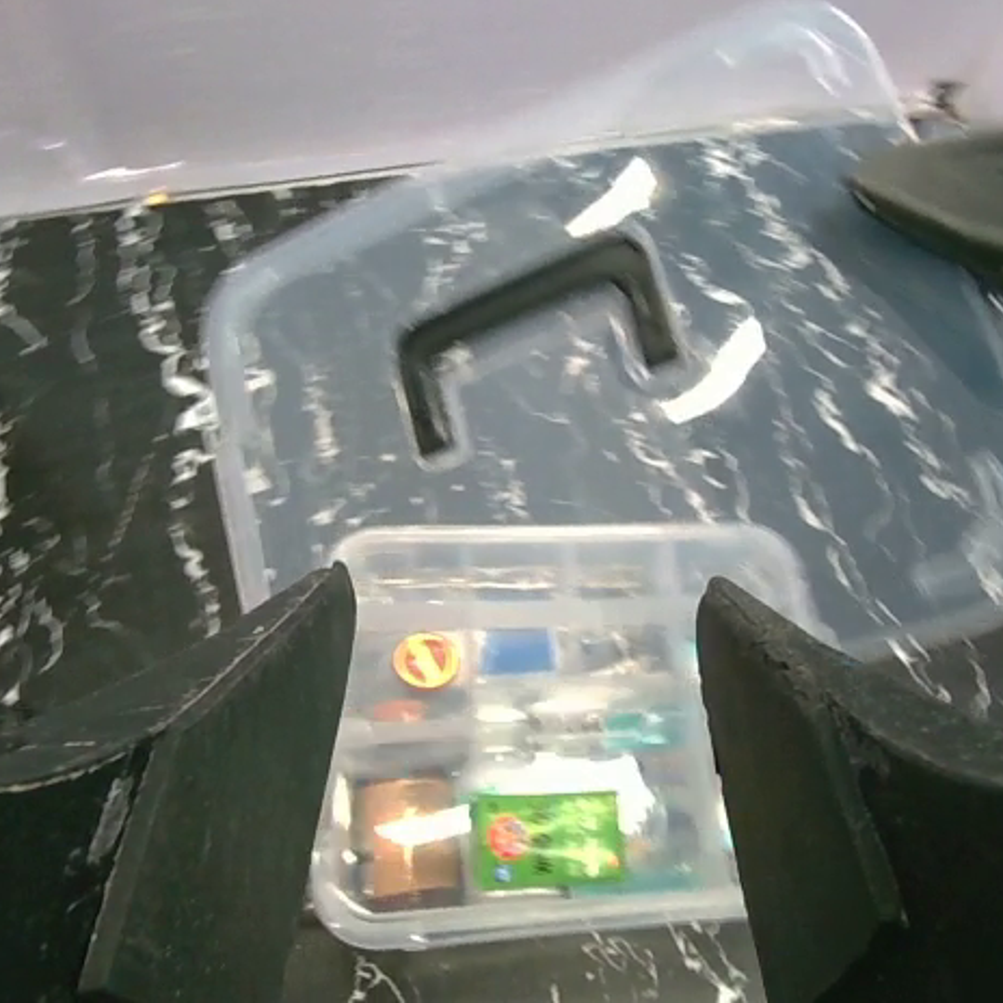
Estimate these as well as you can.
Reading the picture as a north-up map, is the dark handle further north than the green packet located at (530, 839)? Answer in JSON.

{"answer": "yes"}

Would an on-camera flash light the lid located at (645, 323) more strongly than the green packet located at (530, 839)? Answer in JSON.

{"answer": "yes"}

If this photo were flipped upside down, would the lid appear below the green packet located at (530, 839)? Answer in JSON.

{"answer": "yes"}

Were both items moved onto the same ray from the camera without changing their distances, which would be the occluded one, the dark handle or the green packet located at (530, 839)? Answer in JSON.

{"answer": "the green packet"}

